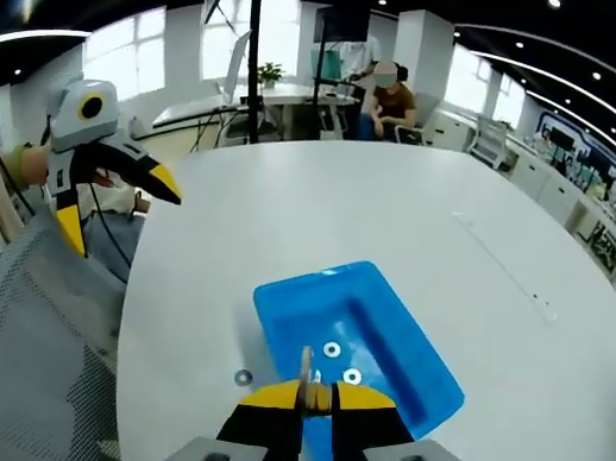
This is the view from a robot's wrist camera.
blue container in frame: true
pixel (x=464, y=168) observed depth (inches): 29.1
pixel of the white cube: white cube not found
